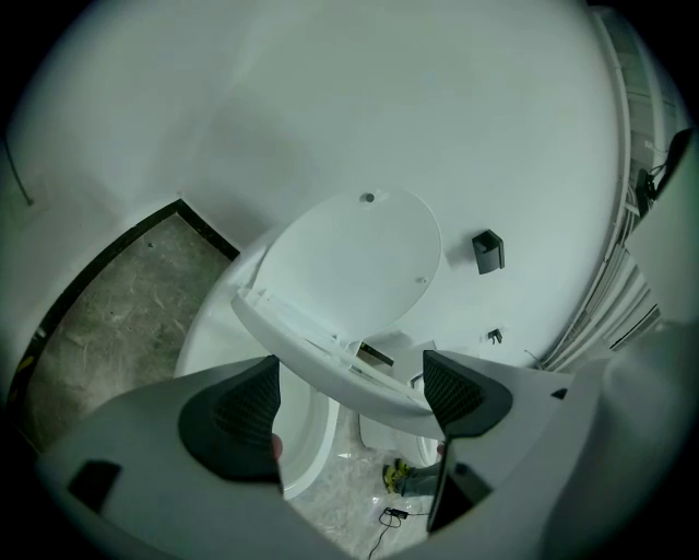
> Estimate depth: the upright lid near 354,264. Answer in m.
0.352 meters
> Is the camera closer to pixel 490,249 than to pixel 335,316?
No
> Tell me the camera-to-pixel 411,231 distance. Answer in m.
0.326 meters
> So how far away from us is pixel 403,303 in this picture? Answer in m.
0.426 meters
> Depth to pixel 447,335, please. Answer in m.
1.146 meters
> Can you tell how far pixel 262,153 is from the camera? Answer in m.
0.448 meters
